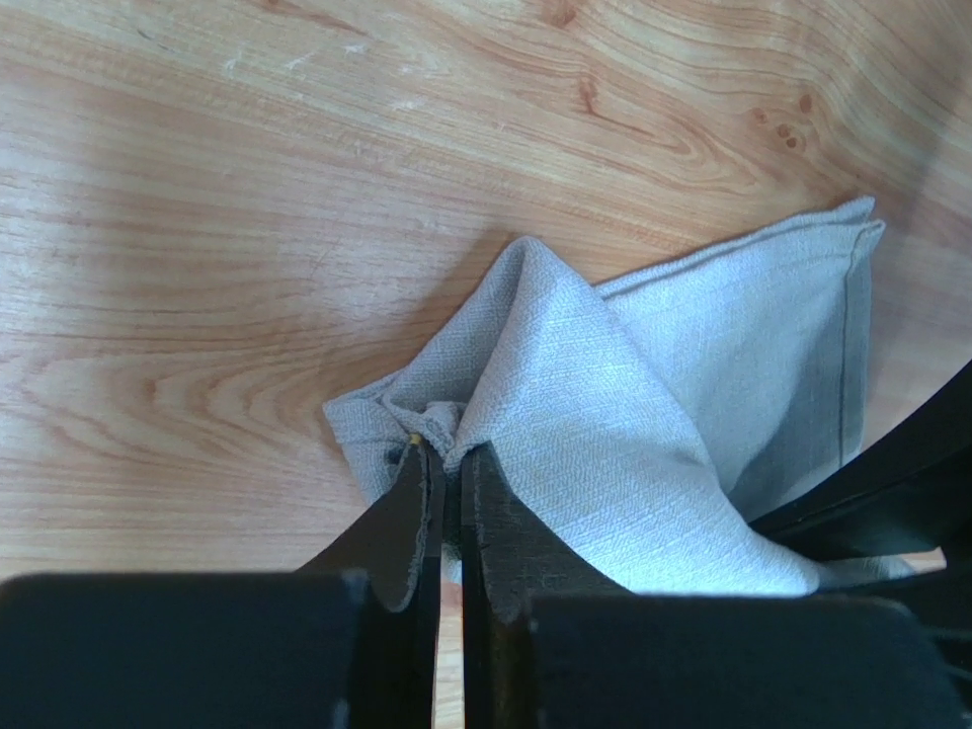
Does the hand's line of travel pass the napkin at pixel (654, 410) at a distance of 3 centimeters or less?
No.
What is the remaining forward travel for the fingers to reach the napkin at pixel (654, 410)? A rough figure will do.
Projected onto the approach axis, the distance from the fingertips to the napkin at pixel (654, 410) comes to 3 centimeters.
